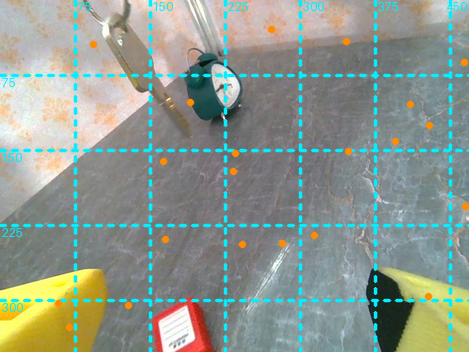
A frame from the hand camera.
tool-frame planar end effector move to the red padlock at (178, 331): left by 4.3 cm and down by 13.3 cm
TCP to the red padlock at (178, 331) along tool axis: 7.8 cm
